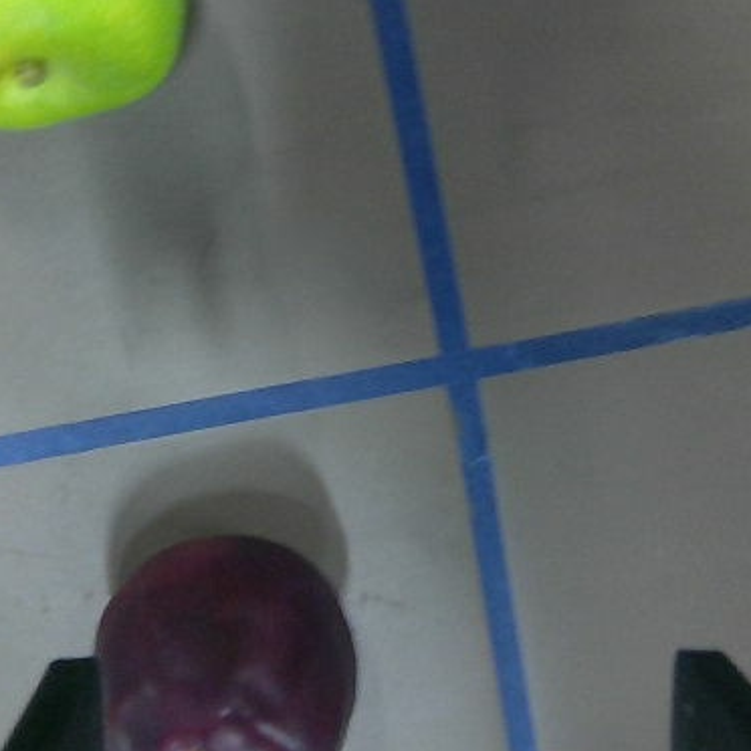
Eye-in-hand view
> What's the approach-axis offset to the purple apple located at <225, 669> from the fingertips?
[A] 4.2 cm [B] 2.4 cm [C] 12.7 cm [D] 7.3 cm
[D] 7.3 cm
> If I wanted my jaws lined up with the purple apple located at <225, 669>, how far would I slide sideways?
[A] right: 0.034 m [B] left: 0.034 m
[B] left: 0.034 m
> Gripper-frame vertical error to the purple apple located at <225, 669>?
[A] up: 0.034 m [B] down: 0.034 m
[B] down: 0.034 m
